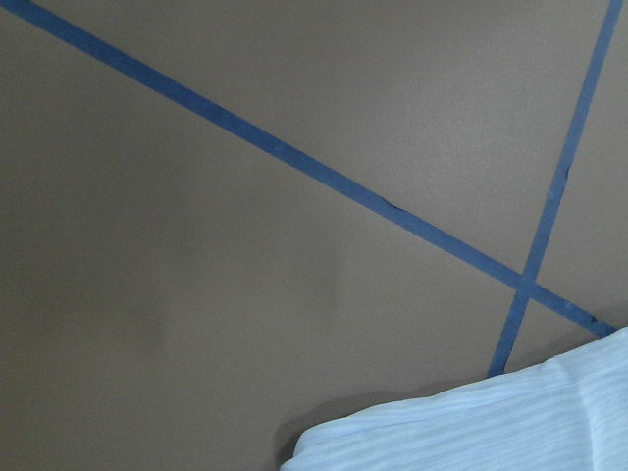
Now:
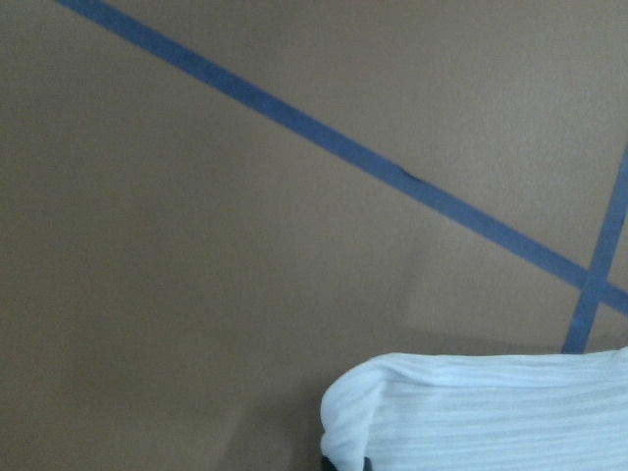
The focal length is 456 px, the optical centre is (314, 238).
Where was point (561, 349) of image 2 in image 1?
[494, 373]
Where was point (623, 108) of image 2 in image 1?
[545, 187]
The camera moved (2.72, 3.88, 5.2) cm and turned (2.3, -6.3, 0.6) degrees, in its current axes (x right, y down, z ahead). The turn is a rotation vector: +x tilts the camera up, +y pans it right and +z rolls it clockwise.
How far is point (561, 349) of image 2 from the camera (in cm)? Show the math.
Match in image 1: (494, 373)
Lens distortion: small
Without the rotation = (494, 373) rotated by (-2.3, 6.3, -0.6) degrees = (559, 399)
Disparity in y = 399 - 349 = 50 px
Pixels from centre = 399 - 238 = 161 px
Depth = (focal length * move down - pixels from centre * move ahead) / disparity = (456 * 3.88 - 161 * 5.2) / 50 = (1769.28 - 837.2) / 50 = 932.08 / 50 = 18.6 cm
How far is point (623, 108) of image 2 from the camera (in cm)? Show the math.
Match in image 1: (545, 187)
Lens distortion: small
Without the rotation = (545, 187) rotated by (-2.3, 6.3, -0.6) degrees = (610, 200)
Disparity in y = 200 - 108 = 92 px
Pixels from centre = 200 - 238 = -38 px
Depth = (focal length * move down - pixels from centre * move ahead) / disparity = (456 * 3.88 - (-38) * 5.2) / 92 = (1769.28 - (-197.6)) / 92 = 1966.88 / 92 = 21.4 cm
